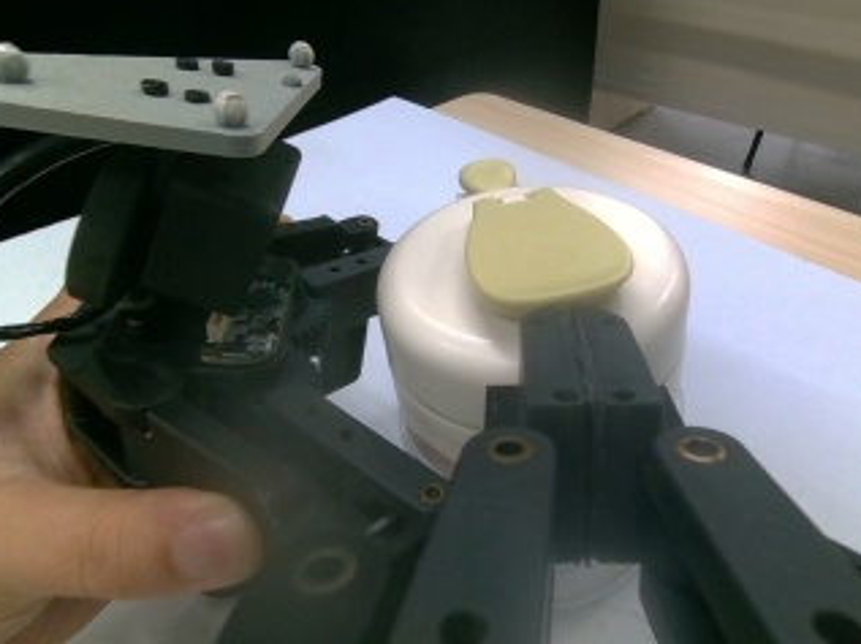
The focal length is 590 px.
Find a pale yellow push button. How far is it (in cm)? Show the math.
Position in the image: (550, 256)
Edges: (469, 261), (619, 236)
Span in pixels = sqrt((619 - 469)^2 + (261 - 236)^2) = 152 px
True span: about 3.0 cm
Distance from the camera = focal length * true span / span in pixels = 590 * 3.0 / 152 = 11.6 cm
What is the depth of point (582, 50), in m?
1.266
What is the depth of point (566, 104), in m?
1.298
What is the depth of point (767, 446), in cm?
23.3
